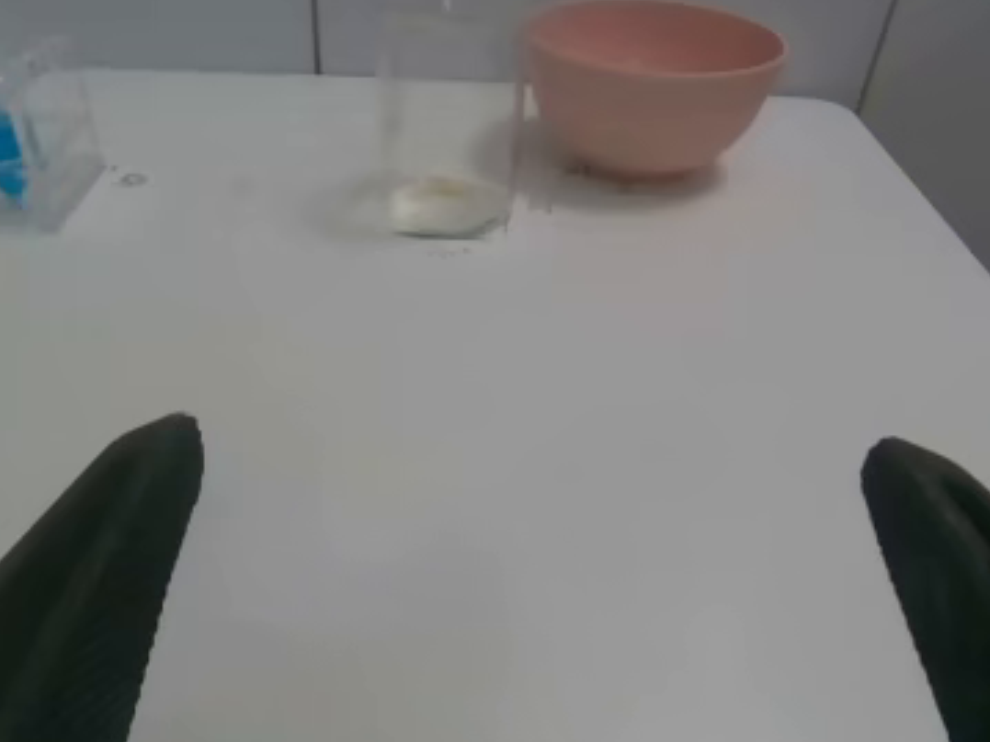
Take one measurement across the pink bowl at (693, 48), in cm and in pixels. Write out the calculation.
True size ~ 12.7 cm
Edges: (533, 89), (770, 89)
Size in the image = 770 - 533 = 237 px
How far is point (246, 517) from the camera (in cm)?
31.4
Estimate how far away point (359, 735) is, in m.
0.251
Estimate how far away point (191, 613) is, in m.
0.281
